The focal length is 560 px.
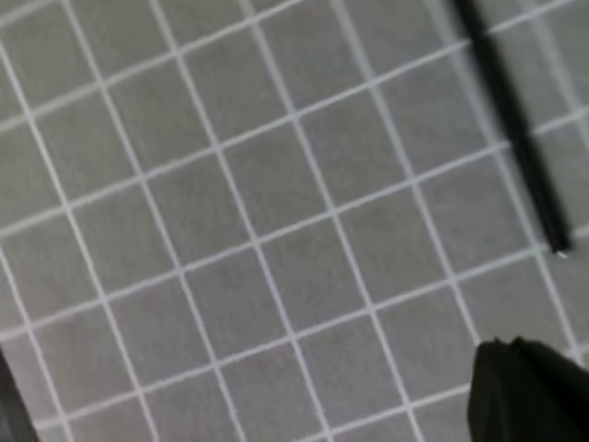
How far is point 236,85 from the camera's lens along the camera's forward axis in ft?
0.834

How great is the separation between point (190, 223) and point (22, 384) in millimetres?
115

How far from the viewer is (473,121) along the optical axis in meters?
0.247

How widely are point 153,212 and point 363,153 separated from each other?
0.330ft

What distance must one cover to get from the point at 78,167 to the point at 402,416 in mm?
190

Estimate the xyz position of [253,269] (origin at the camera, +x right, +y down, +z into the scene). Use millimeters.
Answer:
(-15, 15, 260)

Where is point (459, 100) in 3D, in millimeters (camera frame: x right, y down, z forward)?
(76, -60, 246)

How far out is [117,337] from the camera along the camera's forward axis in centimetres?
26.8

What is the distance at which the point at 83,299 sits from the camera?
10.51 inches

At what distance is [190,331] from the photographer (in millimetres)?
265

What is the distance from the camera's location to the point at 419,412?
0.261 m

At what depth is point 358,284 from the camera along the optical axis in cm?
25.7

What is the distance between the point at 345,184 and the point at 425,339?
0.079 metres

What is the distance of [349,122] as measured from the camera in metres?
0.252

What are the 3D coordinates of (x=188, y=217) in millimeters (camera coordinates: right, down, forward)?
(-45, -9, 260)

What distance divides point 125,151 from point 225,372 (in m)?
0.113

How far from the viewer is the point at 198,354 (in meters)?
0.266

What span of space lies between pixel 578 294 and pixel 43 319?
0.804 ft
